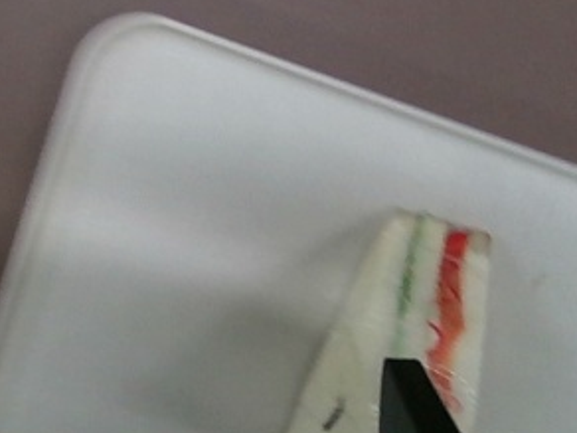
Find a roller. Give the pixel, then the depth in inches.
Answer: I can't see the roller here.
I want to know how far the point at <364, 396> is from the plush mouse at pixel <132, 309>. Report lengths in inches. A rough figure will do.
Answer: I can't find the plush mouse in this picture.
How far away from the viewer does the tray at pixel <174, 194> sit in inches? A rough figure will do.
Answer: approx. 14in
